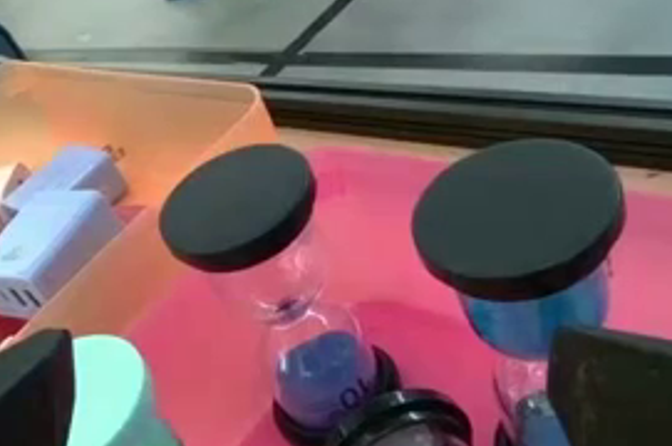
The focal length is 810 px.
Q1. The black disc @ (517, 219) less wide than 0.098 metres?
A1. yep

